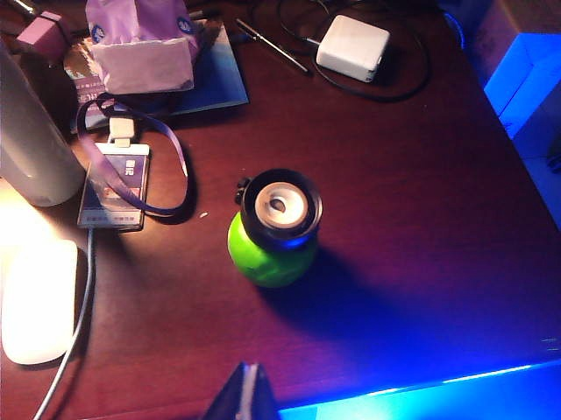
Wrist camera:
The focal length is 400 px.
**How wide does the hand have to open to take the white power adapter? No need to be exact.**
8 centimeters

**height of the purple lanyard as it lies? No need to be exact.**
2 centimeters

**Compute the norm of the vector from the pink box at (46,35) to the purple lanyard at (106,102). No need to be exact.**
12 centimeters

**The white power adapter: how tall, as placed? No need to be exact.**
3 centimeters

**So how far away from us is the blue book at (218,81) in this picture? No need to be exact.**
51 centimeters

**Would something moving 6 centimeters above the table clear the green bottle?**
no

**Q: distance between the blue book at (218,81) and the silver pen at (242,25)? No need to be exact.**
12 centimeters

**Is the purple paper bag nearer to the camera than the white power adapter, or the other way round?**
the purple paper bag

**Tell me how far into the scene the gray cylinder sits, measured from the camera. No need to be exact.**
36 centimeters

